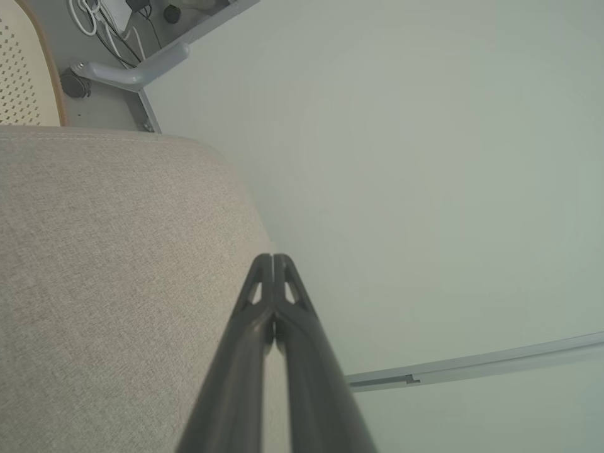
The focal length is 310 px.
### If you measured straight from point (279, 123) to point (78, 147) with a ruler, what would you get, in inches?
About 21.6 inches

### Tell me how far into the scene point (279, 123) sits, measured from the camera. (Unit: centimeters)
About 74.2 centimeters

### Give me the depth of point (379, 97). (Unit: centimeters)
About 68.9 centimeters

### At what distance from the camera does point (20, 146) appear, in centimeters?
About 19.9 centimeters

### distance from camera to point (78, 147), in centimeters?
About 24.2 centimeters

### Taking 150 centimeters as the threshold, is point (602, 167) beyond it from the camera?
No

